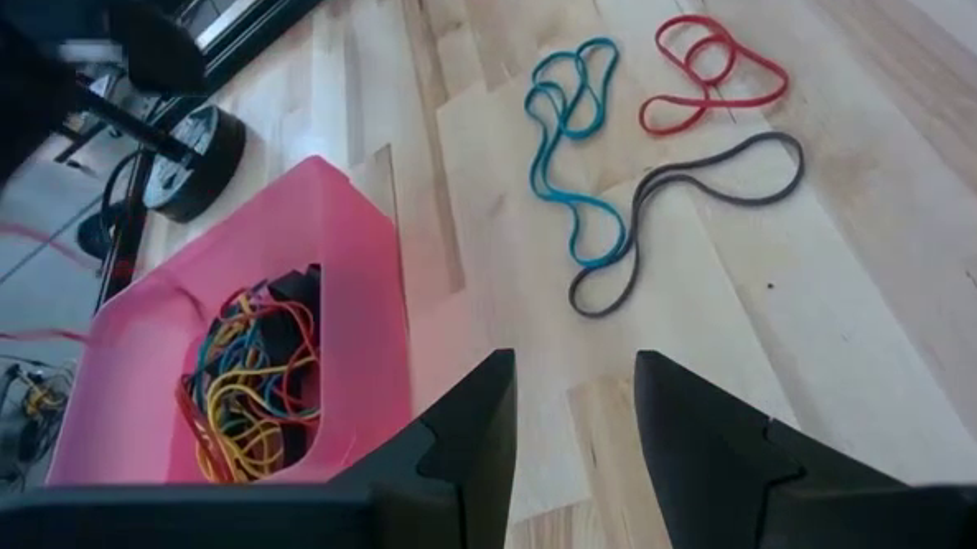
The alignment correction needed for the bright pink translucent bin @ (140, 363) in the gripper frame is 31.3 centimeters to the left and 14.6 centimeters down.
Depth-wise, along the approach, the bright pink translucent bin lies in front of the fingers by 26.6 centimeters.
